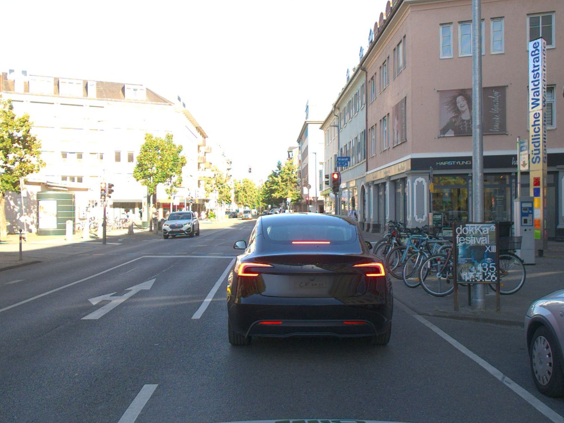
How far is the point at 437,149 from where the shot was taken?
26.9m

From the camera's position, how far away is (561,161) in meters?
25.1

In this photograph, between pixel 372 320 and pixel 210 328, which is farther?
pixel 210 328

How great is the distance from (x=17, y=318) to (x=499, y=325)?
678cm

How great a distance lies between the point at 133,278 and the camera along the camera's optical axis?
43.0 feet

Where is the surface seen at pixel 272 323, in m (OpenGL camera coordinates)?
(-0.09, -1.06, -5.70)

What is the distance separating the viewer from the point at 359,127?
4293 centimetres

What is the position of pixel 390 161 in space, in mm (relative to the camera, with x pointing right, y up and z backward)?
(6185, 2718, -32378)

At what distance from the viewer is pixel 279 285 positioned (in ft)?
18.7

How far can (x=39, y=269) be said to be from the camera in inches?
657

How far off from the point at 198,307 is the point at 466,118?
20.8m

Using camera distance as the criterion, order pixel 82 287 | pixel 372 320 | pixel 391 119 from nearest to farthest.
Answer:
pixel 372 320, pixel 82 287, pixel 391 119

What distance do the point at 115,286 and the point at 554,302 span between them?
895cm

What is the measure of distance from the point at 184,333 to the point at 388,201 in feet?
87.0

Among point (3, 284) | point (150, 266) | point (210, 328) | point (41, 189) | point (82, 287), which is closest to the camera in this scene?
point (210, 328)

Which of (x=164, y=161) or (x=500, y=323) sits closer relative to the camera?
(x=500, y=323)

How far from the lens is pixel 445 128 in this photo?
87.9 ft

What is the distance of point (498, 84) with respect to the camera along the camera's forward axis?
26.0 meters

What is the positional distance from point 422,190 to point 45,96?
65.7 metres

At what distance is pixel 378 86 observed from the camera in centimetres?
3567

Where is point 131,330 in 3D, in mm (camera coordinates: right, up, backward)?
(-1927, -1447, -7333)

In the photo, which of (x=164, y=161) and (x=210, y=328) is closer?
(x=210, y=328)

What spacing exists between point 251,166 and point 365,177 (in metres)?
25.9
